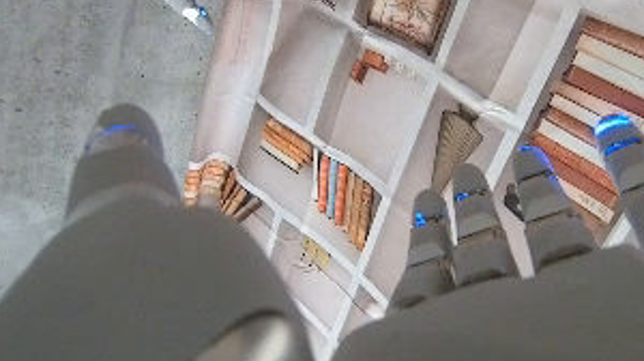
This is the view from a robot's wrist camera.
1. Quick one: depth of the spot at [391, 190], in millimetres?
791mm.
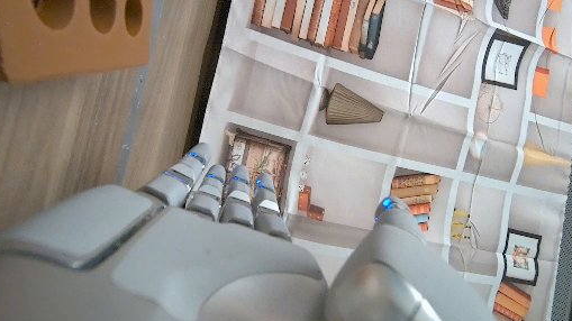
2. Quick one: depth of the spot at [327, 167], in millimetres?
503mm.
